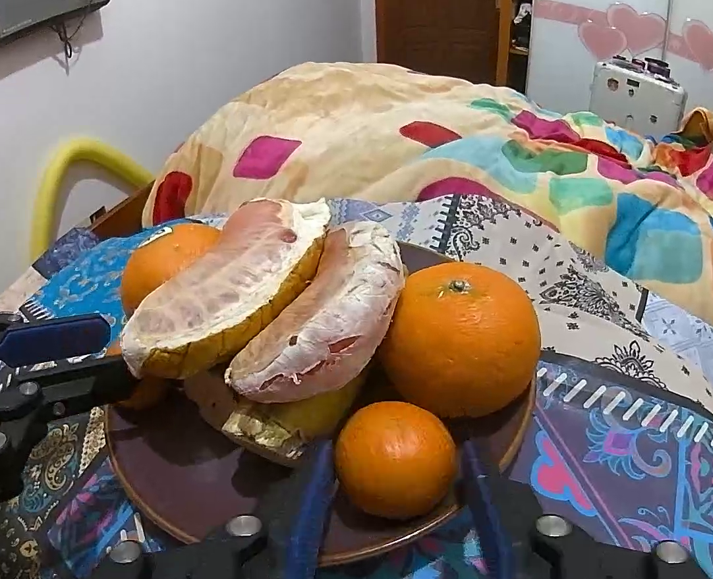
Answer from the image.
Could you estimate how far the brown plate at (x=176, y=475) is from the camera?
5.3 inches
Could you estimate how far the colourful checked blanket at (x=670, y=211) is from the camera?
15.0 inches
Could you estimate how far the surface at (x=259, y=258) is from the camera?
6.1 inches
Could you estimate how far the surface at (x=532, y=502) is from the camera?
3.0 inches
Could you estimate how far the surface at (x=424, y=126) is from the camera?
21.7 inches
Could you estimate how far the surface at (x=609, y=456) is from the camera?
5.3 inches
